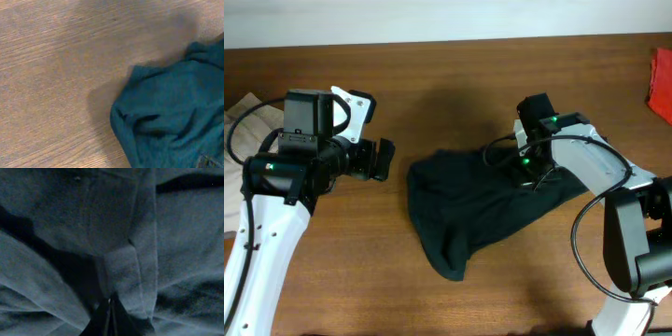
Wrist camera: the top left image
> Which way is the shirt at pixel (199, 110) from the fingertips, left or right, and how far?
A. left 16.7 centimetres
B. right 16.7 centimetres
B
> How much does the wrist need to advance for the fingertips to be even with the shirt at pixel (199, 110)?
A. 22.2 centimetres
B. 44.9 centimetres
A
